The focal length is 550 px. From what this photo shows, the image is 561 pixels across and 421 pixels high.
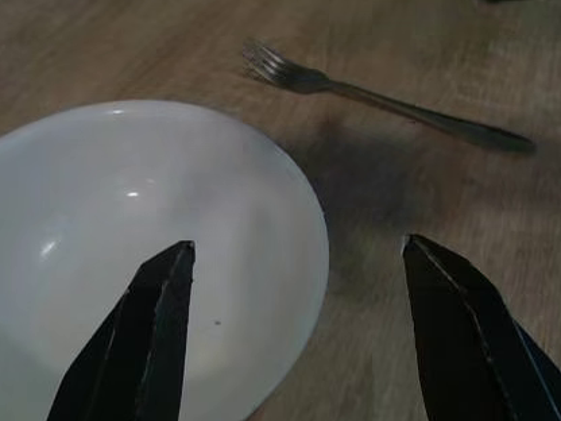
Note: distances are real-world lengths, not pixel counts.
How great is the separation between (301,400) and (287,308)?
36 mm

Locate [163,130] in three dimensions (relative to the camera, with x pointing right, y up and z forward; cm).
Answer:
(-5.0, 3.5, 23.2)

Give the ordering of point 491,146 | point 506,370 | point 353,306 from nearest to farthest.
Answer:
point 506,370
point 353,306
point 491,146

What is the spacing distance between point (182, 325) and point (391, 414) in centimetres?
12.6

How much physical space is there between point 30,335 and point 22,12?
25.7 centimetres

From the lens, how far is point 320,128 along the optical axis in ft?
0.959

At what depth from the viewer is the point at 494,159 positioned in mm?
280

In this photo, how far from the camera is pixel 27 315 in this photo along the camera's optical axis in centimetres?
20.7

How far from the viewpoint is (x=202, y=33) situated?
1.140 ft

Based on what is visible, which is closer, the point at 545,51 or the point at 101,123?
the point at 101,123

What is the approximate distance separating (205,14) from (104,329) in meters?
0.321

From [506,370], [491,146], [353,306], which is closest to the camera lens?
[506,370]

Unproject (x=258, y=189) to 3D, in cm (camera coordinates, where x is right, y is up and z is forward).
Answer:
(-0.9, 0.9, 22.3)

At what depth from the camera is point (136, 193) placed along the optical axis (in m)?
0.237

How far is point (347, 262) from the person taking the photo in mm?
239

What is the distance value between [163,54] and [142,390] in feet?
0.962

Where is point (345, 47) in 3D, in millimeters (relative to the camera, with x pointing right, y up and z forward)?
(41, 102, 339)

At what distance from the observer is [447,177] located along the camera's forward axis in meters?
0.272

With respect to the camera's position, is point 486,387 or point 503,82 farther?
point 503,82

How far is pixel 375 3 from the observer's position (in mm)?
371

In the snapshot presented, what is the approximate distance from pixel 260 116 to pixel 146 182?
0.086 meters

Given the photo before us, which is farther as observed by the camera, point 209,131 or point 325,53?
point 325,53

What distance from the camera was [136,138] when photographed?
9.16 inches
